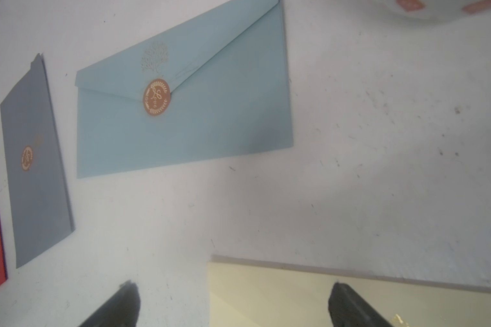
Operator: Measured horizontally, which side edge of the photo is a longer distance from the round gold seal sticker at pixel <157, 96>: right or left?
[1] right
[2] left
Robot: [1] right
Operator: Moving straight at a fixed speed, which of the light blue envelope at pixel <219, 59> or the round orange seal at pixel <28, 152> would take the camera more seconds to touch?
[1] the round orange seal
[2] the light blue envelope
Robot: [1] the round orange seal
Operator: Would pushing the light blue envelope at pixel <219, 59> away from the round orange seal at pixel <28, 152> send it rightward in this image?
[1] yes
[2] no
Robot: [1] yes
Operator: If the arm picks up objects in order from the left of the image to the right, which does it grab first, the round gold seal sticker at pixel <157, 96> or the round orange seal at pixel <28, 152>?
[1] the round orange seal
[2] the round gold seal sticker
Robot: [1] the round orange seal
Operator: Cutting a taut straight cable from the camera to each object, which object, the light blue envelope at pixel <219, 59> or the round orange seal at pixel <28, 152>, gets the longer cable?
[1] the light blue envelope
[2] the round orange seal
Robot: [2] the round orange seal
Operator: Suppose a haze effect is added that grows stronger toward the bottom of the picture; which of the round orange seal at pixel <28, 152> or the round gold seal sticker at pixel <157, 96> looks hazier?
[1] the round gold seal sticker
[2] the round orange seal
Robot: [2] the round orange seal
